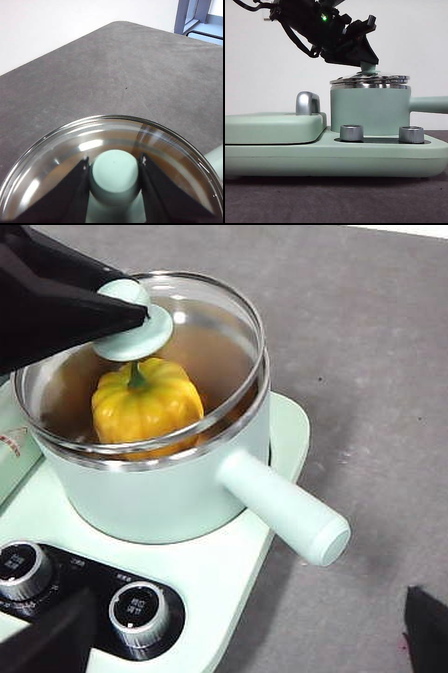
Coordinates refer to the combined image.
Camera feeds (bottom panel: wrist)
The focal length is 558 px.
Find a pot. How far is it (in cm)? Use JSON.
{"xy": [165, 500], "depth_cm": 33.5}
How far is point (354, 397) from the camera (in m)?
0.533
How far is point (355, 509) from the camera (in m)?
0.451
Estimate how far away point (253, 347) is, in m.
0.361
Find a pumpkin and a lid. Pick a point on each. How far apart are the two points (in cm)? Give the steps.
Pumpkin: pixel (145, 401), depth ≈ 38.4 cm
Lid: pixel (221, 318), depth ≈ 38.0 cm
Difference across the image ≈ 7.7 cm
Depth difference = 38.4 - 38.0 = 0.4 cm
Straight-line distance = sqrt(difference across the image^2 + depth difference^2) = sqrt(7.7^2 + 0.4^2) = 7.7 cm
